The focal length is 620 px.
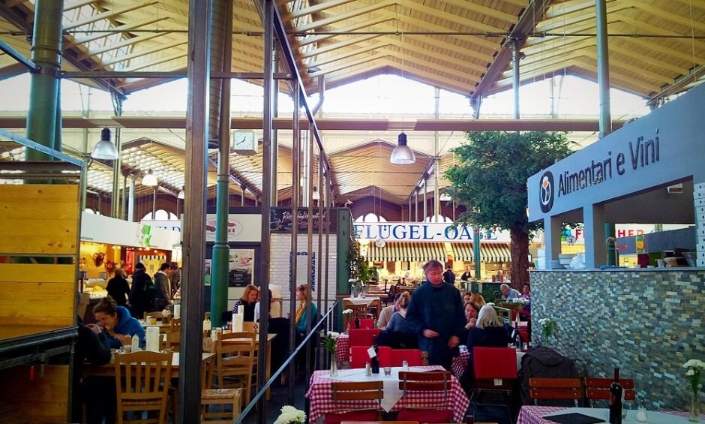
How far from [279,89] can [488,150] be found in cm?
582

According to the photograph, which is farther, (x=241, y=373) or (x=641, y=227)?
(x=641, y=227)

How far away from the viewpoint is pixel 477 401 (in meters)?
6.71

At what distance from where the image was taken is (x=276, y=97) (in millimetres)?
13086

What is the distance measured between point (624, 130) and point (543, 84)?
37.4ft

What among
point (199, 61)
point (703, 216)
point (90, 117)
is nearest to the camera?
point (199, 61)

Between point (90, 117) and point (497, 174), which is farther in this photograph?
point (497, 174)

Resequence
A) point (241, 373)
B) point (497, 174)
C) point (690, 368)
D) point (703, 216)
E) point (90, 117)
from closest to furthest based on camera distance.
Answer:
point (690, 368), point (703, 216), point (241, 373), point (90, 117), point (497, 174)

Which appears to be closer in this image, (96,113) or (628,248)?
(96,113)

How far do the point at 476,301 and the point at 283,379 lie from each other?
10.4 ft

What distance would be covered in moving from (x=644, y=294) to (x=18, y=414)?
191 inches

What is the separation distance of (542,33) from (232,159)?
13.5 meters

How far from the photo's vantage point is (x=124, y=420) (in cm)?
509

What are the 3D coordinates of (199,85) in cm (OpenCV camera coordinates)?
(-65, -53, 261)

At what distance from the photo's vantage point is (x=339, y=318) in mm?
12859

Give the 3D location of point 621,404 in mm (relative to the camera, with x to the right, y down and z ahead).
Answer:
(1661, 1190, 3809)

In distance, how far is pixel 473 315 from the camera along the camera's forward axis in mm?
8156

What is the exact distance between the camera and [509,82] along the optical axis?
1650 centimetres

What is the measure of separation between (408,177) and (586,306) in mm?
23372

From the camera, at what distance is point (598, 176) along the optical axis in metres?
6.96

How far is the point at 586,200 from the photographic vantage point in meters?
7.42

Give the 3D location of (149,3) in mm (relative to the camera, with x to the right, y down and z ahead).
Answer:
(-4082, -4195, 12406)

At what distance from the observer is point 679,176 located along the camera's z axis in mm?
5027
